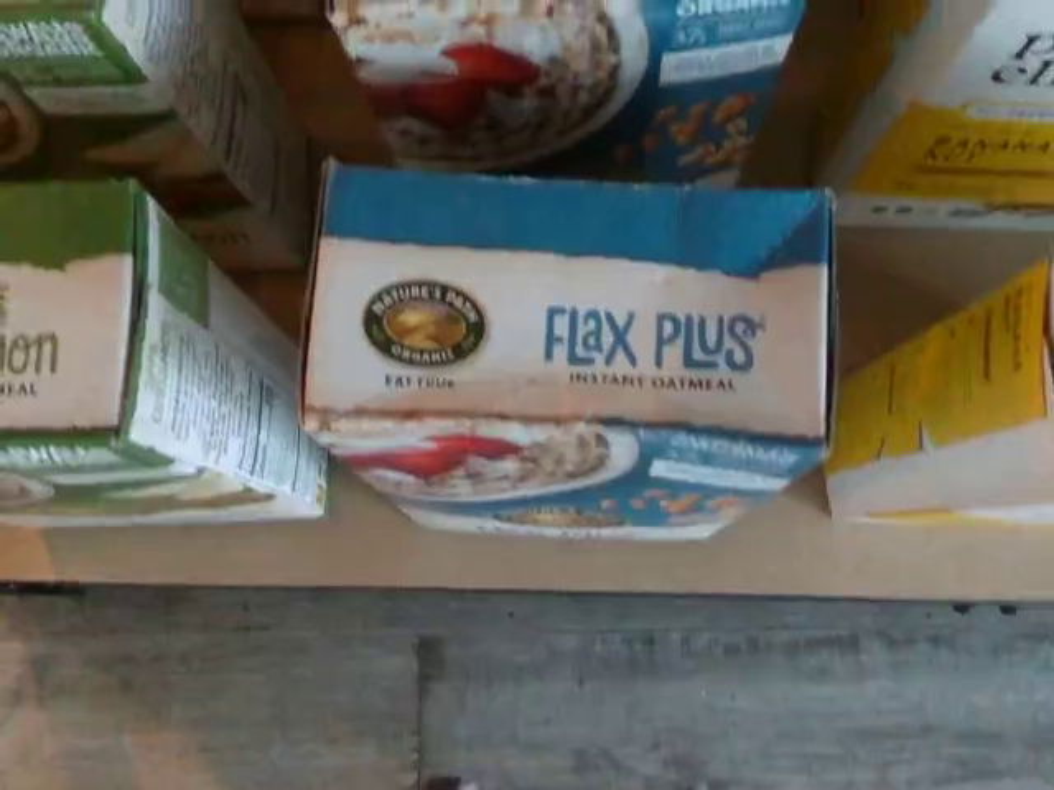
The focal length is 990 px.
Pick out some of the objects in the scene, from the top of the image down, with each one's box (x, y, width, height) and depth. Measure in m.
green oatmeal box: [0, 0, 316, 268]; 0.300 m
yellow oatmeal box: [820, 0, 234, 229]; 0.323 m
blue oatmeal box: [333, 0, 472, 181]; 0.298 m
blue oatmeal box: [303, 166, 532, 374]; 0.237 m
green oatmeal box: [0, 179, 328, 348]; 0.236 m
yellow oatmeal box: [827, 262, 227, 261]; 0.288 m

